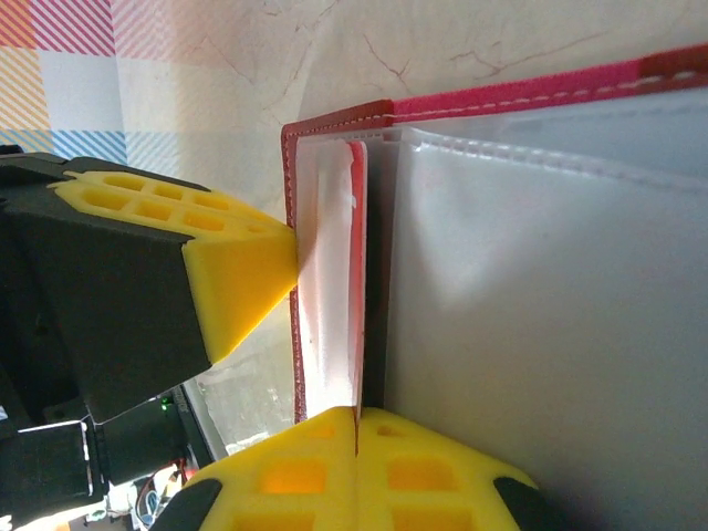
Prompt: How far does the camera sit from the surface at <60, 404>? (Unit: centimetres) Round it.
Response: roughly 12 cm

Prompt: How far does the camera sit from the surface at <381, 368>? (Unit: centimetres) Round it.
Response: roughly 10 cm

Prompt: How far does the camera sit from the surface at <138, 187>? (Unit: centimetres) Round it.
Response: roughly 12 cm

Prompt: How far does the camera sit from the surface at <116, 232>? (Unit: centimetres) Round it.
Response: roughly 9 cm

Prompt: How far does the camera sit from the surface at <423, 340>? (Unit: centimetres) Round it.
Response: roughly 8 cm

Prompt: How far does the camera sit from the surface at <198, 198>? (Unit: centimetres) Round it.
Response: roughly 13 cm

